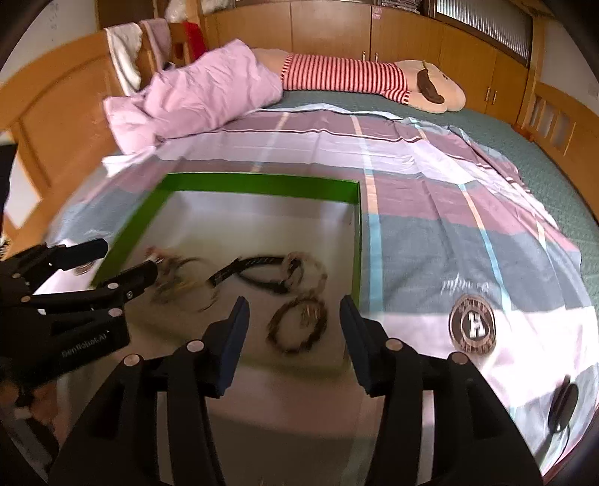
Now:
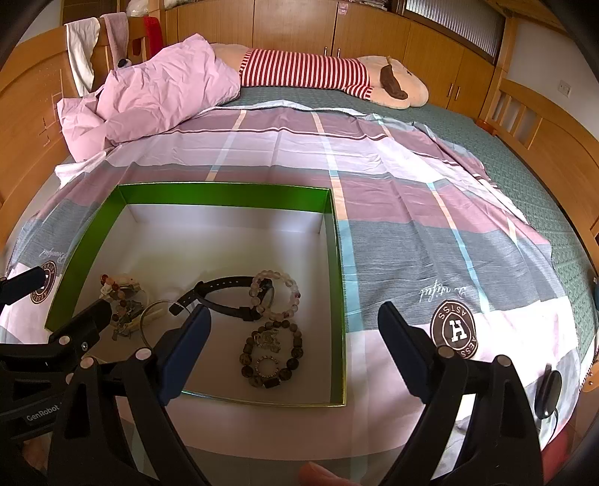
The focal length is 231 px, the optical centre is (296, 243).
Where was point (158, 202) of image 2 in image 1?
[205, 189]
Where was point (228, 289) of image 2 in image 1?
[261, 267]
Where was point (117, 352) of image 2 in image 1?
[153, 317]
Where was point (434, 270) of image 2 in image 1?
[457, 266]
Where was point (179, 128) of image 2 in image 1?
[225, 127]
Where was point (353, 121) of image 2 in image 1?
[390, 124]
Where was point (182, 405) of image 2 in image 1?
hidden
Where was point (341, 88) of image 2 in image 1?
[380, 92]
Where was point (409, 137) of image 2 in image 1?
[444, 140]
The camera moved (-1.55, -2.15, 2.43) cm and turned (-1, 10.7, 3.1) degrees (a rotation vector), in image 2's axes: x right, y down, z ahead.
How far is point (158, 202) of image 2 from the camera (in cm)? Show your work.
In image 1: (205, 189)
Lens distortion: too large to triangulate
Depth ≈ 25.1 cm
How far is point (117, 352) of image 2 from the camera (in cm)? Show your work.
In image 1: (153, 317)
Lens distortion: too large to triangulate
Depth ≈ 17.0 cm
